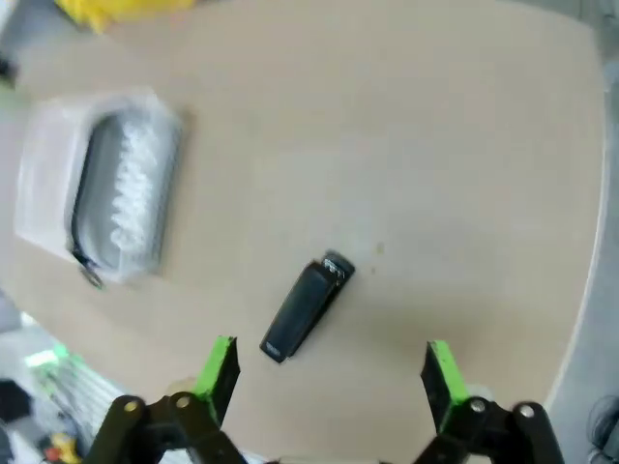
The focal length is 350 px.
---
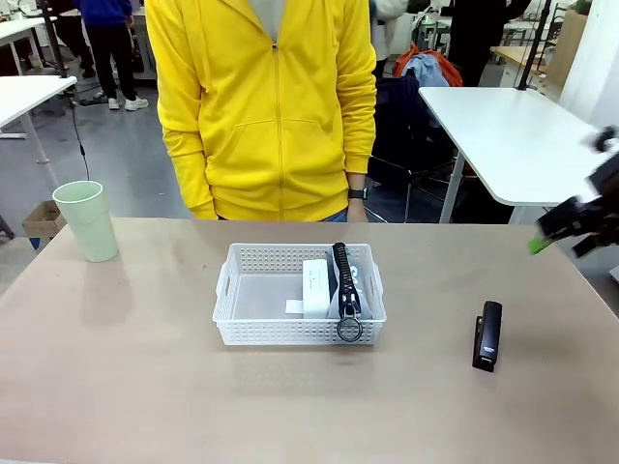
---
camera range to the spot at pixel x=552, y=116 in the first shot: 0.275 m
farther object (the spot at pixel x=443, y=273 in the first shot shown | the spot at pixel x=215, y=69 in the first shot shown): the spot at pixel x=215, y=69 in the first shot shown
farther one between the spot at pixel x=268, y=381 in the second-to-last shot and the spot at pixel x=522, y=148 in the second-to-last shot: the spot at pixel x=268, y=381 in the second-to-last shot
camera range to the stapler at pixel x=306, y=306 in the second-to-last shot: 0.292 m
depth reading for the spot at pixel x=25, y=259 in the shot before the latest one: 0.521 m
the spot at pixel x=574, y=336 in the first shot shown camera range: 0.271 m
